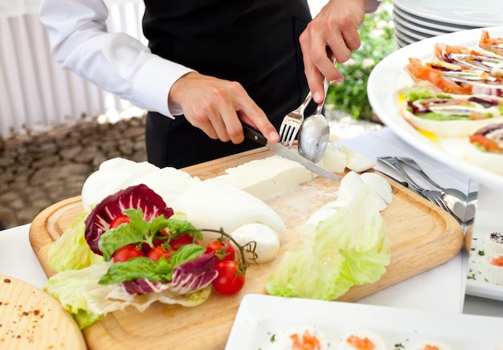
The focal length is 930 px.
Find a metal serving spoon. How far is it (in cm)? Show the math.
Position in the image: (315, 132)
Edges: (309, 160), (333, 59)
Size in the image = sqrt((333 - 309)^2 + (160 - 59)^2) = 104 px
Real size: about 16.4 cm
Depth = focal length * real size / size in the image = 930 * 16.4 / 104 = 146.7 cm
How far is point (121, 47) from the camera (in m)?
1.517
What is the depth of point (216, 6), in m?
1.573
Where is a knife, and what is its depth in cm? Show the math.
Position in the image: (287, 152)
Edges: (243, 128), (339, 181)
Size in the image = sqrt((339 - 243)^2 + (181 - 128)^2) = 110 px
Real size: about 17.3 cm
Depth = focal length * real size / size in the image = 930 * 17.3 / 110 = 146.3 cm
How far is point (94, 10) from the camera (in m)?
1.543
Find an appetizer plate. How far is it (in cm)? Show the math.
Position in the image: (477, 255)
Edges: (480, 296), (484, 210)
Size in the image = sqrt((484 - 480)^2 + (296 - 210)^2) = 86 px
Real size: about 11.3 cm
Depth = focal length * real size / size in the image = 930 * 11.3 / 86 = 122.2 cm
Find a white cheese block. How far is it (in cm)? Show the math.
Position in the image: (224, 209)
Edges: (175, 199), (282, 220)
Size in the image = sqrt((282 - 175)^2 + (220 - 199)^2) = 109 px
Real size: about 15.3 cm
Depth = focal length * real size / size in the image = 930 * 15.3 / 109 = 130.5 cm
